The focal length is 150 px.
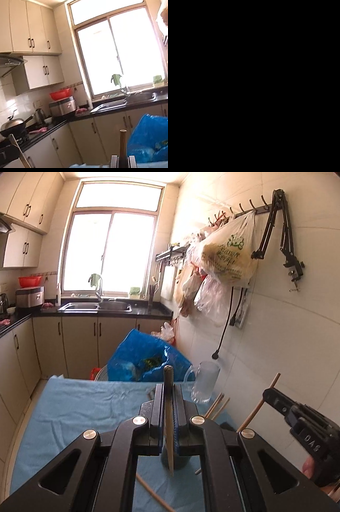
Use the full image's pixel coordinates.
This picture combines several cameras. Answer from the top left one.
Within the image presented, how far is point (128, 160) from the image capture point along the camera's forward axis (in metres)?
0.099

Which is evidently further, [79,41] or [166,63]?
[79,41]

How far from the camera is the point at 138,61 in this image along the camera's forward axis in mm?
2013

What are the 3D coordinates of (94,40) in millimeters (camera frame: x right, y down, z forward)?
(134, -660, 2289)

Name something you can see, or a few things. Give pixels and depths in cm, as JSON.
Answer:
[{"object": "wok", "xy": [14, 126], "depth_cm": 134.3}]

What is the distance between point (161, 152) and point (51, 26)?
2295 millimetres

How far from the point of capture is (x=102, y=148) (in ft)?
5.458

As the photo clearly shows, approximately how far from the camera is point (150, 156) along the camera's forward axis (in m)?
0.710

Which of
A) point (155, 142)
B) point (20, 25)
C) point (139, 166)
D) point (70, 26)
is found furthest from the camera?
point (70, 26)

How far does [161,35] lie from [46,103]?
1.910m

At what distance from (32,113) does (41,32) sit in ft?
3.705

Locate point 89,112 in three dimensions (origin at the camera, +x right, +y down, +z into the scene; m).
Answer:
(0.066, 0.333, 1.784)

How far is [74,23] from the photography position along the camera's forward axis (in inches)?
94.96

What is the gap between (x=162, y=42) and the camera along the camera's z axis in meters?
1.758

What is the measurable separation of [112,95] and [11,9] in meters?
1.841

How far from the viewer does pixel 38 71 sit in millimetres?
1972

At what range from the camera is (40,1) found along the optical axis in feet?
6.915

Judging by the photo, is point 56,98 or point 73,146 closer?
point 73,146
